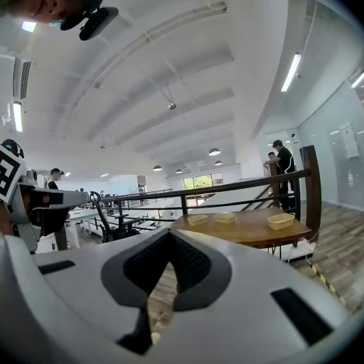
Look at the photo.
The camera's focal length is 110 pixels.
If I drew a straight line from the point at (123, 154) to the black railing at (240, 188), how long would it be (feet)? A rough figure will do.
20
Which would the camera see as farther away: the brown wooden table at (245, 231) or the black railing at (240, 188)?
black railing
How do the point at (214, 149) and the point at (123, 154) compare, which is closer to the camera?
point at (214, 149)
